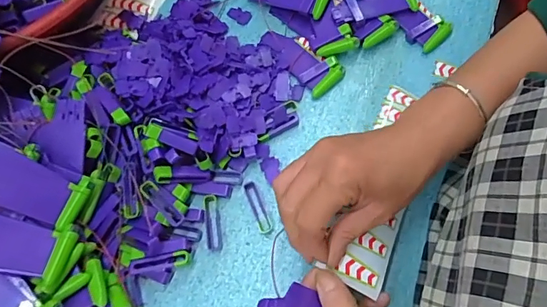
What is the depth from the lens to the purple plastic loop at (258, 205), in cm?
38.5
